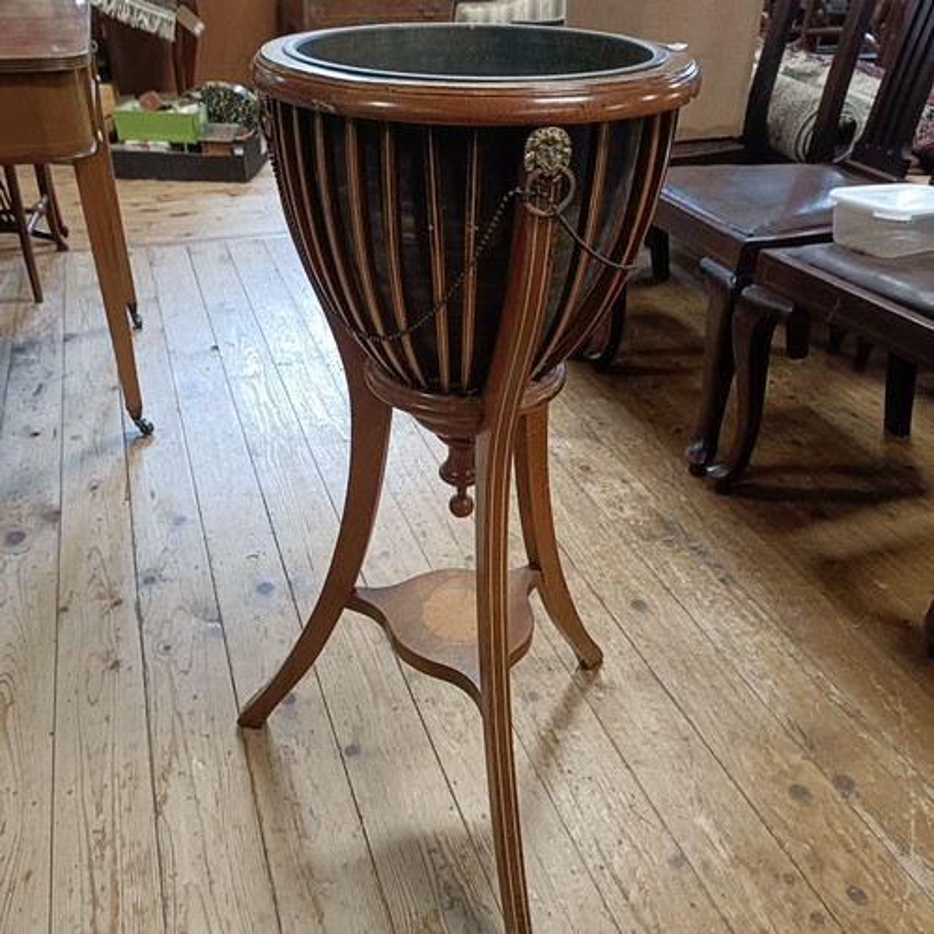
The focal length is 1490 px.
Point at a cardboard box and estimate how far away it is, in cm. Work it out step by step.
Position in the image: (191, 161)
Opposite edges: (114, 165), (266, 157)
Size in the image = sqrt((266 - 114)^2 + (165 - 157)^2) = 152 px
Actual size ≈ 45.4 cm
Depth = focal length * actual size / size in the image = 1490 * 45.4 / 152 = 445.0 cm
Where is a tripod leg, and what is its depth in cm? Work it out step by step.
Position in the image: (344, 548)
Opposite edges: (258, 727), (382, 402)
Size in the image = sqrt((382 - 258)^2 + (727 - 402)^2) = 348 px
Actual size ≈ 52.8 cm
Depth = focal length * actual size / size in the image = 1490 * 52.8 / 348 = 226.1 cm
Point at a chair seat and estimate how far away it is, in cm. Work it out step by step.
Position in the image: (757, 197)
Opposite edges: (664, 195), (863, 183)
Size in the image = sqrt((863 - 664)^2 + (195 - 183)^2) = 199 px
Actual size ≈ 39.9 cm
Depth = focal length * actual size / size in the image = 1490 * 39.9 / 199 = 298.7 cm
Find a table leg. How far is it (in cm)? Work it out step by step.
Position in the image: (113, 268)
Opposite edges: (98, 148), (142, 432)
Size in the image = sqrt((142 - 98)^2 + (432 - 148)^2) = 287 px
Actual size ≈ 55.1 cm
Depth = focal length * actual size / size in the image = 1490 * 55.1 / 287 = 286.1 cm
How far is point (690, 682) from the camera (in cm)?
250.8
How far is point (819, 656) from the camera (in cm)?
255.7
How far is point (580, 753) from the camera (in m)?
2.396
